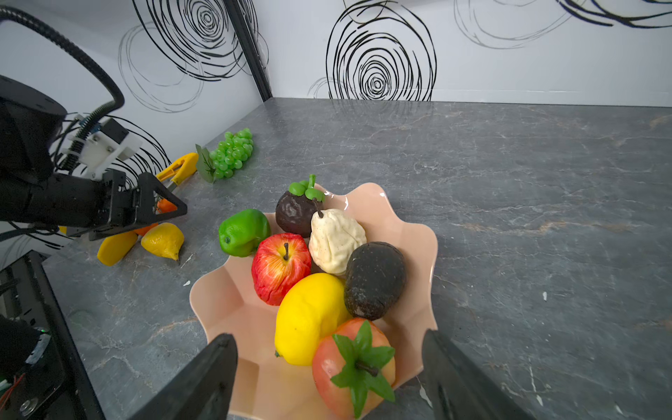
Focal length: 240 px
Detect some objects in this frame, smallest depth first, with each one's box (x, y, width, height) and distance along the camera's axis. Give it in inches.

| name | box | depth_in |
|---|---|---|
| red tomato | [312, 318, 84, 101] | 6.1 |
| dark avocado | [344, 242, 63, 79] | 7.8 |
| yellow lemon | [275, 273, 76, 93] | 8.3 |
| red apple | [252, 233, 60, 73] | 9.4 |
| pink bowl | [190, 183, 248, 237] | 10.2 |
| dark avocado | [275, 191, 49, 47] | 10.5 |
| green grape bunch | [196, 128, 58, 54] | 20.1 |

